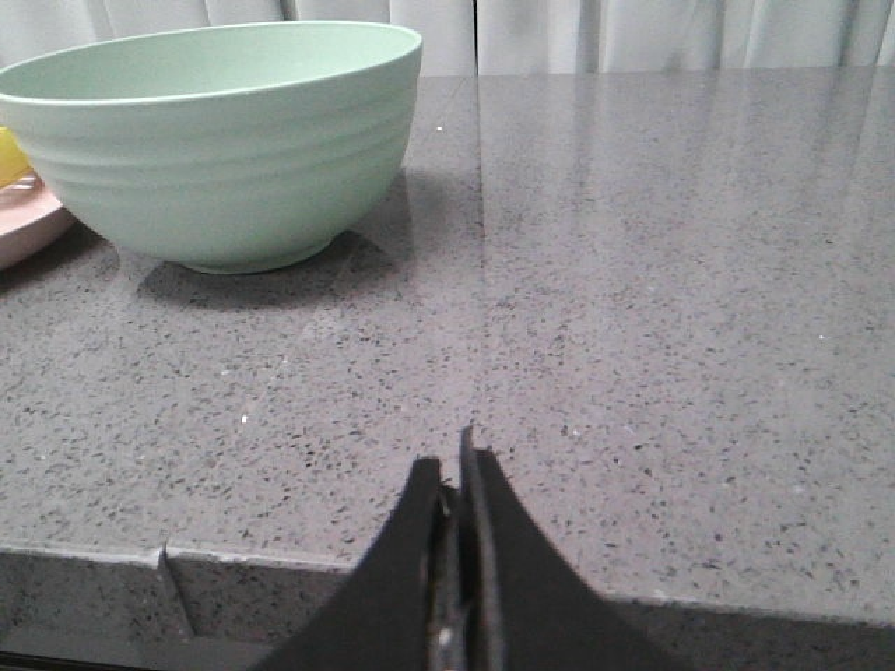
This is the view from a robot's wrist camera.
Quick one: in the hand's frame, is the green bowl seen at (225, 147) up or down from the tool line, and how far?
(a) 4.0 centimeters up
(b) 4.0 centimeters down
(a) 4.0 centimeters up

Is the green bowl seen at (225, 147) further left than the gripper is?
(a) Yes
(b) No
(a) Yes

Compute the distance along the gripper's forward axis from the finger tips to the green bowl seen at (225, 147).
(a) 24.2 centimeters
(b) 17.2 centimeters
(b) 17.2 centimeters

